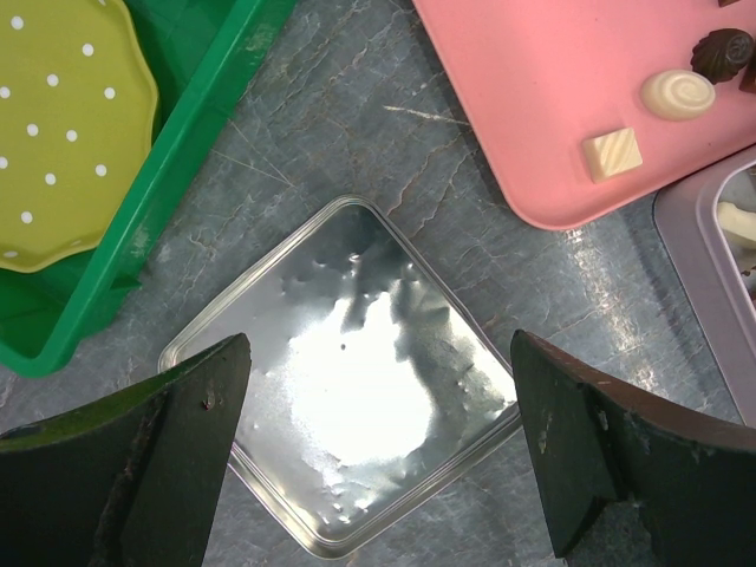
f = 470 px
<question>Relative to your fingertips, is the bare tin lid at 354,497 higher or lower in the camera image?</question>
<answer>lower</answer>
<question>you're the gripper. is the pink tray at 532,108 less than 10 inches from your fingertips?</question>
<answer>yes</answer>
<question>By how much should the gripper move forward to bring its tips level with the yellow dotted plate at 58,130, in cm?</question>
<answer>18.0 centimetres</answer>
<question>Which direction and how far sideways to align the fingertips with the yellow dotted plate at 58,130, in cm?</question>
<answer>20.4 centimetres left</answer>
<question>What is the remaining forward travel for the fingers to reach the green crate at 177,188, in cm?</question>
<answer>14.2 centimetres</answer>
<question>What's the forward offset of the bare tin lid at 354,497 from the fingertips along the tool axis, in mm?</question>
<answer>8 millimetres</answer>
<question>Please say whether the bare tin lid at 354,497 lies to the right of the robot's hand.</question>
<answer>no</answer>
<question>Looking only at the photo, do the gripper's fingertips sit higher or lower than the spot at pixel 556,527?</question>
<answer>higher</answer>
